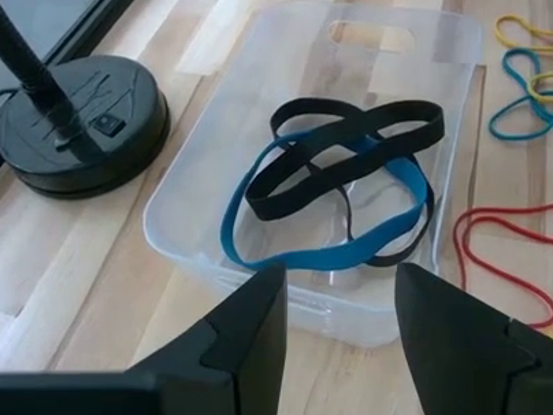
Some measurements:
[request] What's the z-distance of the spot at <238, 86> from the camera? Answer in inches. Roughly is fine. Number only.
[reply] 15
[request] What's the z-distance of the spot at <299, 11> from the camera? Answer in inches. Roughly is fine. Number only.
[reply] 16
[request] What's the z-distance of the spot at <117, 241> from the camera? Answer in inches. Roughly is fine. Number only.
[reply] 12
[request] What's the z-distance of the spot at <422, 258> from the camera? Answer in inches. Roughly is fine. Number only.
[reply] 10
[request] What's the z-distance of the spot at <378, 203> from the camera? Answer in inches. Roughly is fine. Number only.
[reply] 11
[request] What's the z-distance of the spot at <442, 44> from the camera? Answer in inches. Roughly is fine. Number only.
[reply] 14
